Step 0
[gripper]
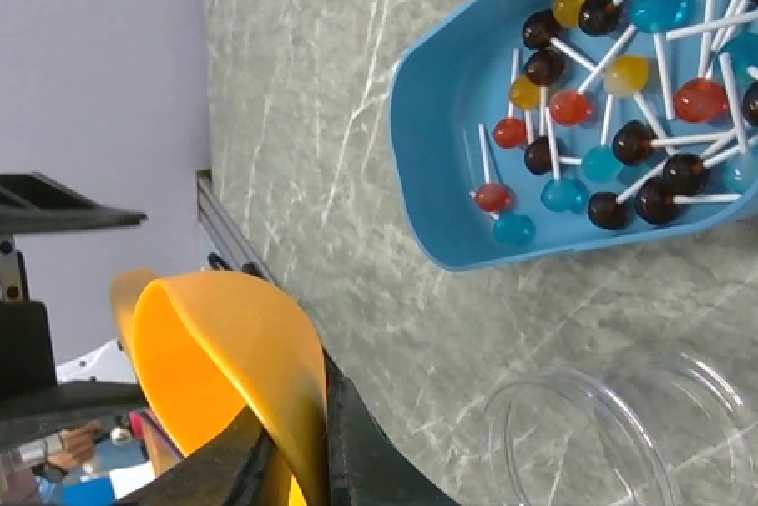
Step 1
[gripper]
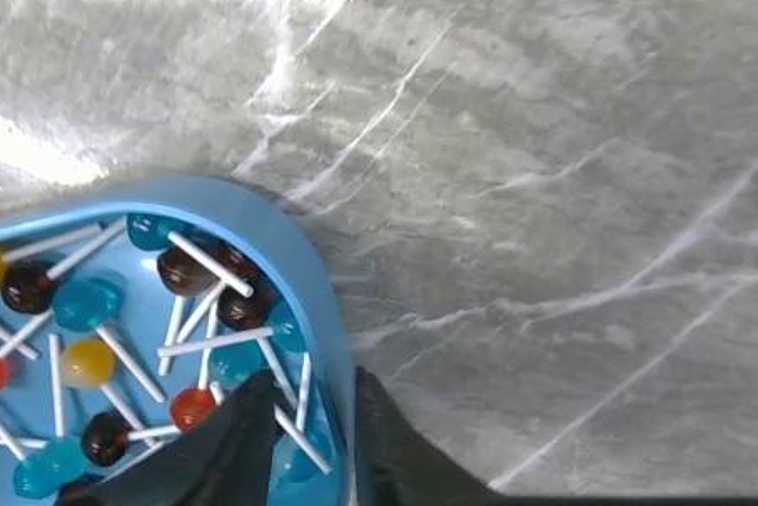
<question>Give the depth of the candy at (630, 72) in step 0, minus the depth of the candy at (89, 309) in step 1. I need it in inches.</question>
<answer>1.9 inches</answer>
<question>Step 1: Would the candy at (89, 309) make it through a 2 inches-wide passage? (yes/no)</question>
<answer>Yes</answer>
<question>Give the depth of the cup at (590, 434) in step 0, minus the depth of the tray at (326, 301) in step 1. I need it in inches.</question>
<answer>5.3 inches</answer>
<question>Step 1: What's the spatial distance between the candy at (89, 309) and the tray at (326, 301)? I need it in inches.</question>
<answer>2.5 inches</answer>
